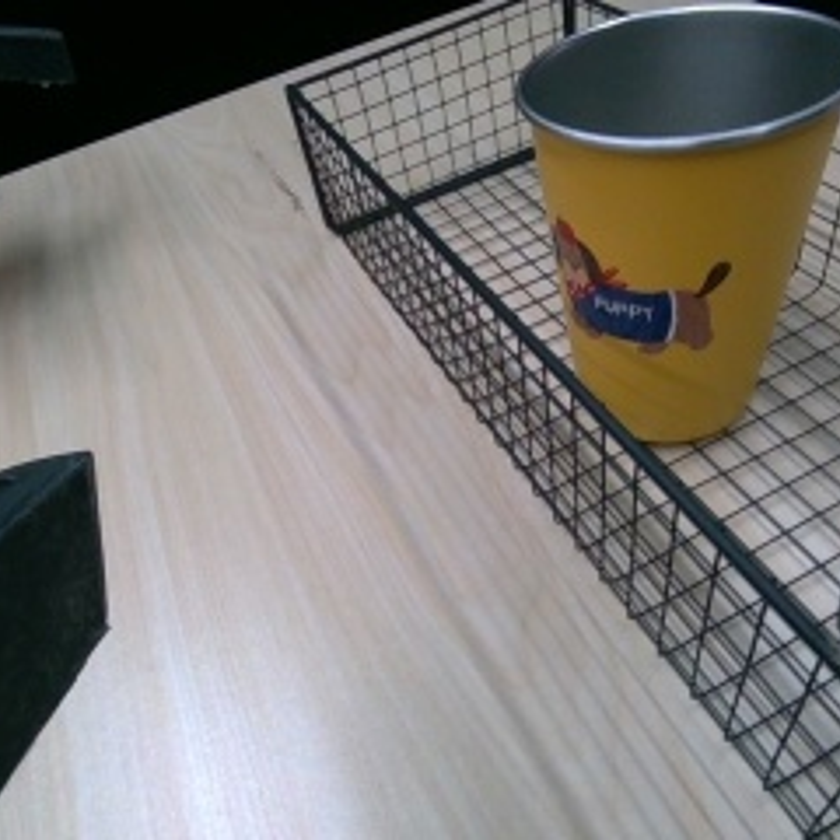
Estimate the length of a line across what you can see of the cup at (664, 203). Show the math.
True size ≈ 7.4 cm
Edge pixels: (538, 158), (798, 252)
Size in the image = √((798 - 538)² + (252 - 158)²) = 276 px
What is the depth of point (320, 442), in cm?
29.0
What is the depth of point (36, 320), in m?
0.39
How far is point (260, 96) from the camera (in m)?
0.54
